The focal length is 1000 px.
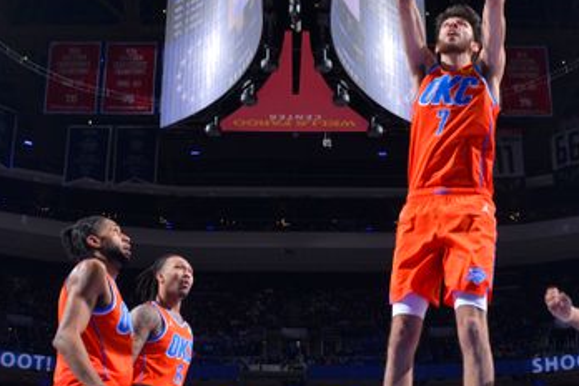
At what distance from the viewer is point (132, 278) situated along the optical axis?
42259 millimetres

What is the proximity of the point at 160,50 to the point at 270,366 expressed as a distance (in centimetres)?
1530

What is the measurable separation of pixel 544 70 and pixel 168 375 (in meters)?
21.9

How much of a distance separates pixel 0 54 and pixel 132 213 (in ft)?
27.4

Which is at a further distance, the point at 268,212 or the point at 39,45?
the point at 268,212

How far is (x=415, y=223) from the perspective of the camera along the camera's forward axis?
5.48 metres

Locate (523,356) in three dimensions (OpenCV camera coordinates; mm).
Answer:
(8729, 6119, 37065)

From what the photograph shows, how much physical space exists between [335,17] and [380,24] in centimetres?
109

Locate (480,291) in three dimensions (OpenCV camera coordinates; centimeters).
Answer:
(99, 51, 516)

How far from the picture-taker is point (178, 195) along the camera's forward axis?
134 ft

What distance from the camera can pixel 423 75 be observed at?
5.92 meters

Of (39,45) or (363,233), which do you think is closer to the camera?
(39,45)

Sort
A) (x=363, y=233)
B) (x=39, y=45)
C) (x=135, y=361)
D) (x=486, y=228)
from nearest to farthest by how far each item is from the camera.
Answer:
(x=486, y=228)
(x=135, y=361)
(x=39, y=45)
(x=363, y=233)

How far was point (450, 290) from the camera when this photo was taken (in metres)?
5.20

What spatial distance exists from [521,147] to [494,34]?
30017 millimetres

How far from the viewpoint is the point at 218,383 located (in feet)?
128

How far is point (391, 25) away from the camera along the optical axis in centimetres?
1657

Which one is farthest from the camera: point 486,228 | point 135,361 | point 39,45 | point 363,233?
point 363,233

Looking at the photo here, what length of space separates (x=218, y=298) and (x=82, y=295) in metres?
36.6

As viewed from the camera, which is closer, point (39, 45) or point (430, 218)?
point (430, 218)

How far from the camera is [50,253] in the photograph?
41.1 m

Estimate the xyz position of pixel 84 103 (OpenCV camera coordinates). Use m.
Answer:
(-5.44, -2.35, 26.75)

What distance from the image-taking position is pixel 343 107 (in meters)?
21.8
